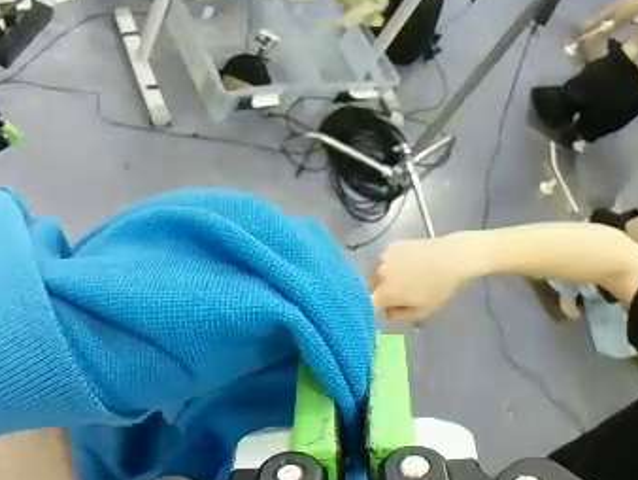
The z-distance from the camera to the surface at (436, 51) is 295.0 centimetres.
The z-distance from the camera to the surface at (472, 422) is 203.9 centimetres.
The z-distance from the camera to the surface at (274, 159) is 226.0 centimetres.
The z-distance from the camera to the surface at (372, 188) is 236.3 centimetres.
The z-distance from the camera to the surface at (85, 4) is 226.9 centimetres.
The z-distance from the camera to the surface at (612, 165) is 309.6 centimetres.
